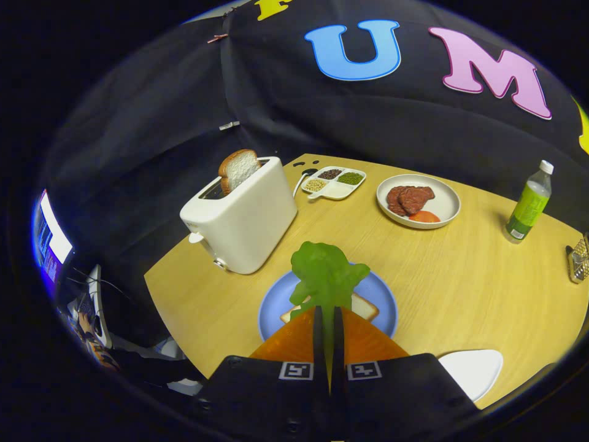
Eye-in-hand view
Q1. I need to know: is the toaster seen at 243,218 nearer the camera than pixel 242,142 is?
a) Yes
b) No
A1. a

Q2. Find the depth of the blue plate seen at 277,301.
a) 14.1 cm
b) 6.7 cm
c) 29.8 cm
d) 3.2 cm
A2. c

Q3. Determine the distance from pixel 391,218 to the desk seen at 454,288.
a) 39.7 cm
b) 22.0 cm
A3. b

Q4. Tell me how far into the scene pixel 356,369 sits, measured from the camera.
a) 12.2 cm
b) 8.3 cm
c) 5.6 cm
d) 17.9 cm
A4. c

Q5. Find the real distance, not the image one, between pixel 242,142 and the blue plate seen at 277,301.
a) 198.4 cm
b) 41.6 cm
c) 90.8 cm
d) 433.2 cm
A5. c

